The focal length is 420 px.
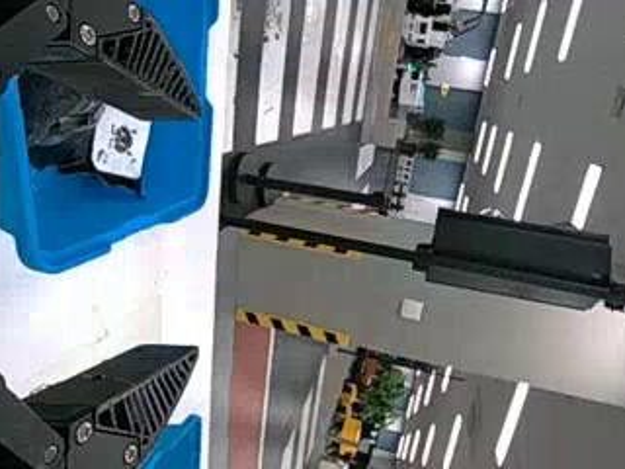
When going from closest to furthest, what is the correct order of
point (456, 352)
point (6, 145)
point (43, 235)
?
point (6, 145)
point (43, 235)
point (456, 352)

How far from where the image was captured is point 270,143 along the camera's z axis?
298.9 centimetres

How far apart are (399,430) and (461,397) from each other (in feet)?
13.771

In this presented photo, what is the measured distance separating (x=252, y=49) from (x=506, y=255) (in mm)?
1769

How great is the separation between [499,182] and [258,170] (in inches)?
256.33

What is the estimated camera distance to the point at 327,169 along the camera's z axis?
4.890 m

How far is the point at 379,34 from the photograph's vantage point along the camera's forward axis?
6.468 meters

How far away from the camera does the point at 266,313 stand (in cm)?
289.2

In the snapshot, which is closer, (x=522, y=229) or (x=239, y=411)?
(x=522, y=229)

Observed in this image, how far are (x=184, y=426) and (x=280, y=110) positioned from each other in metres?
2.712

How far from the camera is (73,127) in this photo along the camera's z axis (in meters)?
0.345

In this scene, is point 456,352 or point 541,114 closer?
point 456,352

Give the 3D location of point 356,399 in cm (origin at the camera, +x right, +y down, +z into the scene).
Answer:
(111.6, 413.5, 1051.2)

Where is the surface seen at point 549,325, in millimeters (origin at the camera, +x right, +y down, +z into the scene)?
(1409, 541, 2386)

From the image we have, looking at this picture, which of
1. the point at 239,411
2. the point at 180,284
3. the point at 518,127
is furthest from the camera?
the point at 518,127

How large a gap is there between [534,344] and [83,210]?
266.2cm

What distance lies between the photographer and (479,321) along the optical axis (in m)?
2.500

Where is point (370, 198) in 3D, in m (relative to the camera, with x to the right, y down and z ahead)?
(0.347, -0.216, 2.500)

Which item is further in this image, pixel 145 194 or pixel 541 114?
pixel 541 114

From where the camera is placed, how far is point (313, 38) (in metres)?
3.384

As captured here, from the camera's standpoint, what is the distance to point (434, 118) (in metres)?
12.475

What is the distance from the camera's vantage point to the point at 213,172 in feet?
2.183

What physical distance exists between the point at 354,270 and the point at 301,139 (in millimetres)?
1526
